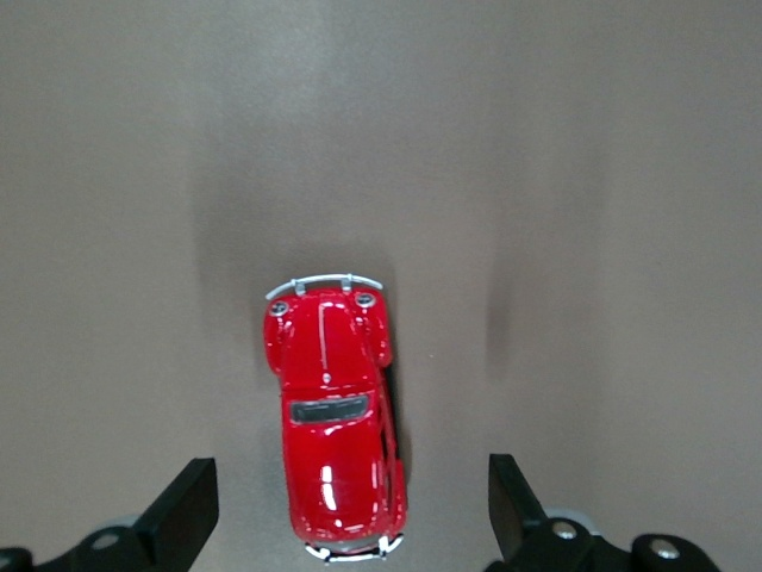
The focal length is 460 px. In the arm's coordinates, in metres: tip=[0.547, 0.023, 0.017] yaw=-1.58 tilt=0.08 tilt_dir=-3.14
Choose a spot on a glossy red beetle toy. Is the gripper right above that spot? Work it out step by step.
Glossy red beetle toy: at (326, 330)
Where the gripper would land: (355, 465)
Error right in the picture ≈ -0.009 m
Error up in the picture ≈ 0.049 m
Picture right, in the arm's axes = (cos(yaw), sin(yaw)) = (cos(-1.58), sin(-1.58)) = (-0.009, -1.000)
Picture up, in the arm's axes = (-sin(yaw), cos(yaw)) = (1.000, -0.009)
Move = error right * picture right + error up * picture up = -0.009 * (-0.009, -1.000) + 0.049 * (1.000, -0.009) = (0.049, 0.009) m
Goal = tip + move = (0.547, 0.023) + (0.049, 0.009) = (0.596, 0.032) m
Distance to move = sqrt(0.049^2 + 0.009^2) = 0.050 m
Lined up (within 0.02 m)? 0.050 >= 0.02, so no
